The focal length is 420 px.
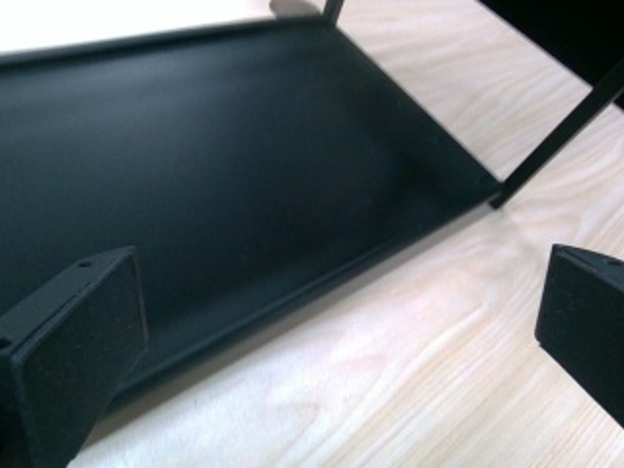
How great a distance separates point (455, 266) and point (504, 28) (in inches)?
13.80

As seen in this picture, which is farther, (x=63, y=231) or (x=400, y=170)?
(x=400, y=170)

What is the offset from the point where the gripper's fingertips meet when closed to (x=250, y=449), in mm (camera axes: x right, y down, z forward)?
(-28, 71, 39)

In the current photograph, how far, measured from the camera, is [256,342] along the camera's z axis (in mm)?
177

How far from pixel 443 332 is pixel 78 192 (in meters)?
0.184

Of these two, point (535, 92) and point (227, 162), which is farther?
point (535, 92)

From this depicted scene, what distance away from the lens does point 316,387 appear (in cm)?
17.3

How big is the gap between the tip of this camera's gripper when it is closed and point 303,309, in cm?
8.4

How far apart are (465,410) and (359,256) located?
8.2 centimetres

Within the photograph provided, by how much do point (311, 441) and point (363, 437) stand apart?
0.071 feet

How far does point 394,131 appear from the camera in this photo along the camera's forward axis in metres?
0.278

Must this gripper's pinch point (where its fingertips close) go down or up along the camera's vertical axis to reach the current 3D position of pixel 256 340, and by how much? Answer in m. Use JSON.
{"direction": "down", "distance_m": 0.037}

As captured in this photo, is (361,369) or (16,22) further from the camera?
(16,22)

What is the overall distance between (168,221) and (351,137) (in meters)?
0.126

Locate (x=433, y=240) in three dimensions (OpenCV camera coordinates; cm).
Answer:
(6.8, 0.4, 24.0)

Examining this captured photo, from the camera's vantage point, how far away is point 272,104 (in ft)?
0.858

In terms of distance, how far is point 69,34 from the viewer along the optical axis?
26.0cm

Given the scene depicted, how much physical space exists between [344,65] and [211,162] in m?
0.143

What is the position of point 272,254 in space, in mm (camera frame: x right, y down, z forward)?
(-19, 10, 198)

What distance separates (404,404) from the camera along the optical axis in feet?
0.586

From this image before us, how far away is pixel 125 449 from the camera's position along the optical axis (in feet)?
0.466

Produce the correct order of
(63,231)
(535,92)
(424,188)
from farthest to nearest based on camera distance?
(535,92)
(424,188)
(63,231)

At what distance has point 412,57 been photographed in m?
0.361

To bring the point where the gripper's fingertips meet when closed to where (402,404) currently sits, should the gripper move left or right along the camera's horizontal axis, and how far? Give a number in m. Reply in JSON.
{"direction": "right", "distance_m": 0.032}

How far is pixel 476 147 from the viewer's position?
0.307 m

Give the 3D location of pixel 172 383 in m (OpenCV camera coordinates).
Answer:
(-0.053, 0.057, 0.159)

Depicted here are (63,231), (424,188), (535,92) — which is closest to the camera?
(63,231)
